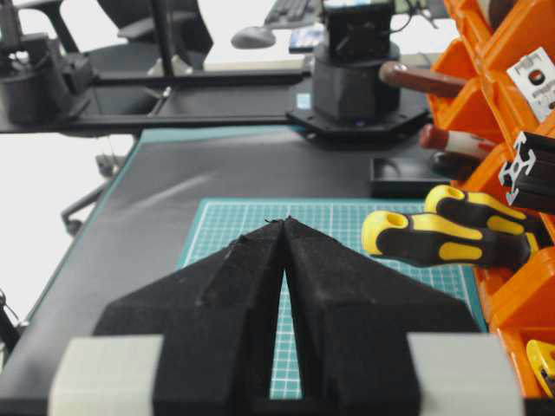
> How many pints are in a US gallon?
8 pints
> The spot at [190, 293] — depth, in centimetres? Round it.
roughly 8 centimeters
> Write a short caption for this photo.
Robot gripper above a workbench with tools
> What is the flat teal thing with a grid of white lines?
A cutting mat
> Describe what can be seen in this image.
A dark gripper points over a black table with a green gridded mat, with yellow-and-black handled tools and an orange rack on the right and an office chair in the background.
